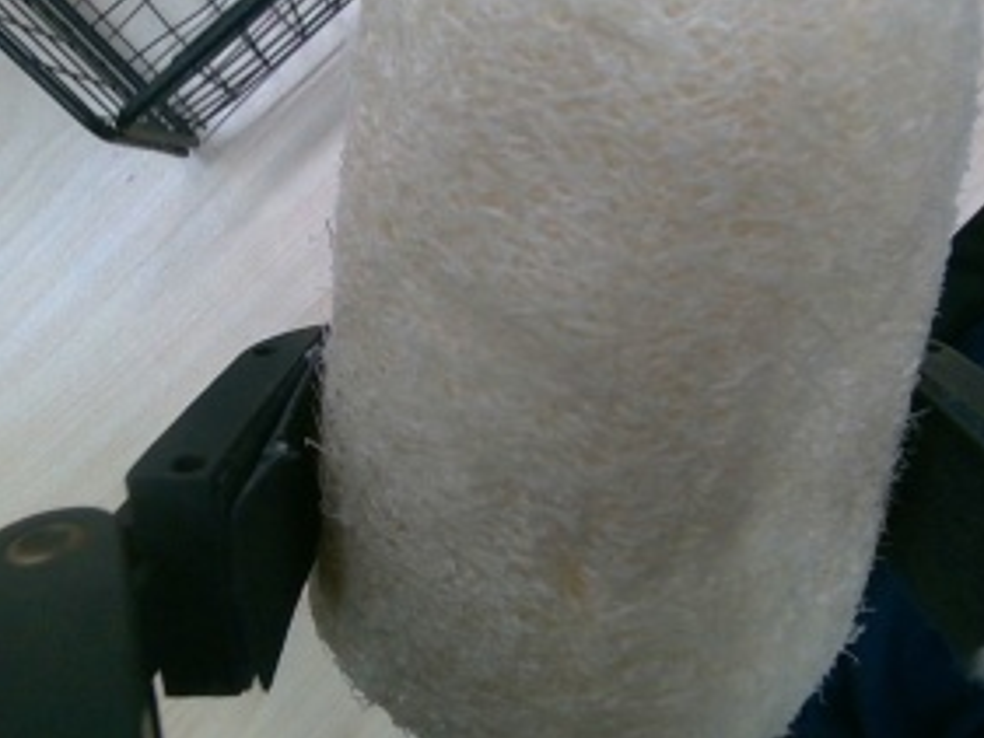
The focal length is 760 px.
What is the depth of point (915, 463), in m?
0.082
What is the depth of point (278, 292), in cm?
24.0
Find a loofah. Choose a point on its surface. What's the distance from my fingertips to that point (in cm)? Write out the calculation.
Where the fingertips would meet: pixel (579, 376), depth ≈ 11.4 cm
Loofah: pixel (649, 309), depth ≈ 5.9 cm
Ahead = object depth - fingertip depth = 5.9 - 11.4 = -5.5 cm
Right of the fingertips ≈ 0.1 cm
Down from the fingertips ≈ -0.9 cm
Total distance = √(ahead² + right² + down²) = √((-5.5)² + 0.1² + (-0.9)²) = 5.6 cm
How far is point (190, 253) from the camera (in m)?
0.233
